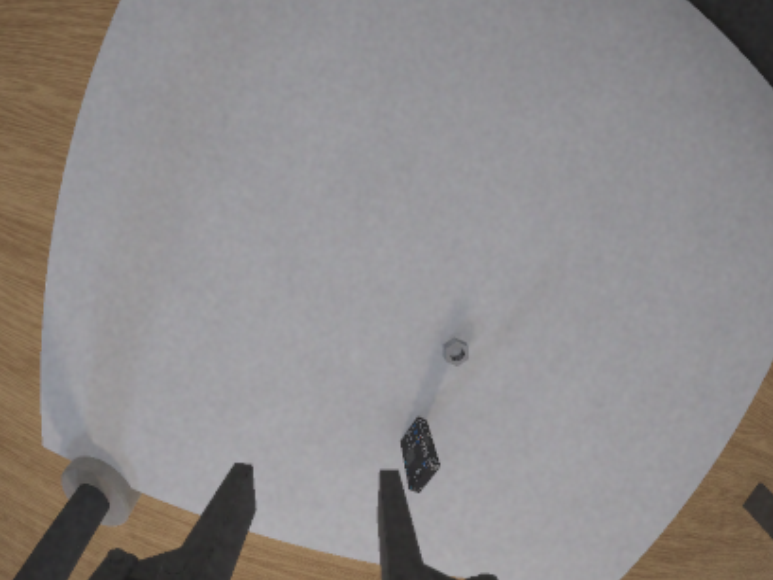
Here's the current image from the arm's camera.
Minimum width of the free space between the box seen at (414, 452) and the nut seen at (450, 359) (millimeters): 59 mm
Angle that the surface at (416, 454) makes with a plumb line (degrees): 0°
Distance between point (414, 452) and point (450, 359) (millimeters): 81 mm
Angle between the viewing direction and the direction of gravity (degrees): 16°
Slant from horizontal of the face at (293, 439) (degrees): 0°
